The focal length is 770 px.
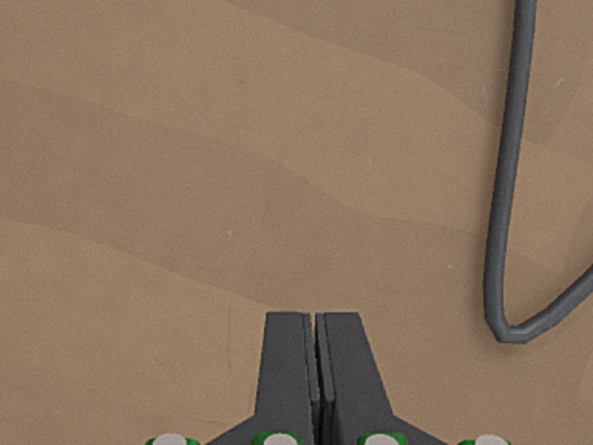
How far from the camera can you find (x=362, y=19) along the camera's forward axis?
0.24m

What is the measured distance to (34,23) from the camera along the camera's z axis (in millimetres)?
212

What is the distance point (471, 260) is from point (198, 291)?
0.09 meters

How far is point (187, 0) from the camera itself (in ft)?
0.73

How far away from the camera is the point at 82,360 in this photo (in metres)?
0.23

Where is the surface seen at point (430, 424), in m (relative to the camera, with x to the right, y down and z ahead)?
(0.046, 0.069, 0.265)

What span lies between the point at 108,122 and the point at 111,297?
5.2 cm

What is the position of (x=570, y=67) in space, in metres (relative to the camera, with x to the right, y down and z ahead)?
(0.090, -0.051, 0.259)

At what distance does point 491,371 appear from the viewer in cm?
26.9

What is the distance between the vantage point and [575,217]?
0.27m

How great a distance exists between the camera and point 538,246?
0.872ft

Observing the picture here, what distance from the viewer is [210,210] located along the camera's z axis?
23.3 centimetres

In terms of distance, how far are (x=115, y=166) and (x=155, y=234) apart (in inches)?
0.92

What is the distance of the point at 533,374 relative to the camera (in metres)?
0.27

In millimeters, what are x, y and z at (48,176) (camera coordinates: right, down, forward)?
(-71, -13, 219)
